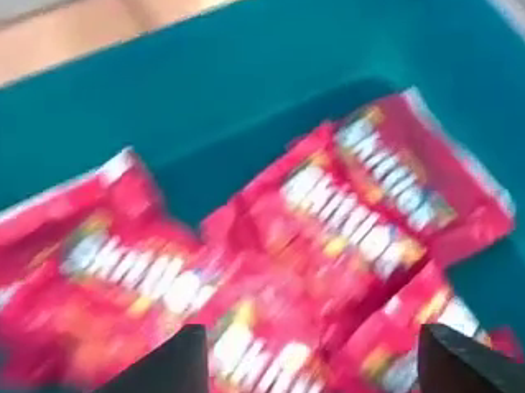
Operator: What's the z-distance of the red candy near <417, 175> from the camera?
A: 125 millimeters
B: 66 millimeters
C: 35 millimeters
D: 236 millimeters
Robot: D
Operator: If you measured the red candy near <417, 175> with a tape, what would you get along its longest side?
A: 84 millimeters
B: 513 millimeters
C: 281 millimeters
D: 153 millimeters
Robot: A
